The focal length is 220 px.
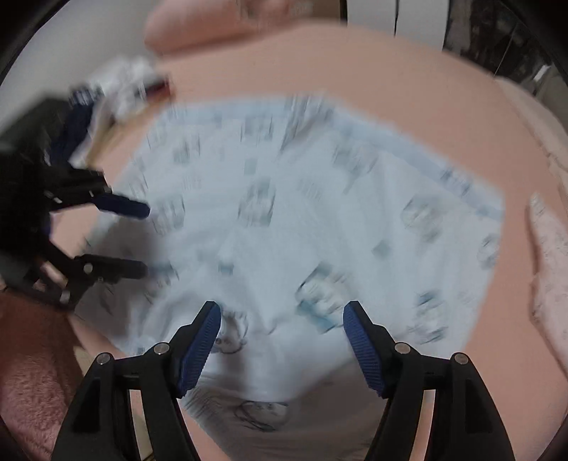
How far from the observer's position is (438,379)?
52 millimetres

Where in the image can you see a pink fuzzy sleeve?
(32,383)

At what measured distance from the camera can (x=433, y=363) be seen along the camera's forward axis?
5.9cm

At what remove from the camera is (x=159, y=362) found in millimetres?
62

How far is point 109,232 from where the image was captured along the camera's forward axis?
18.8cm

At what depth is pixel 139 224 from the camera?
18.7 centimetres
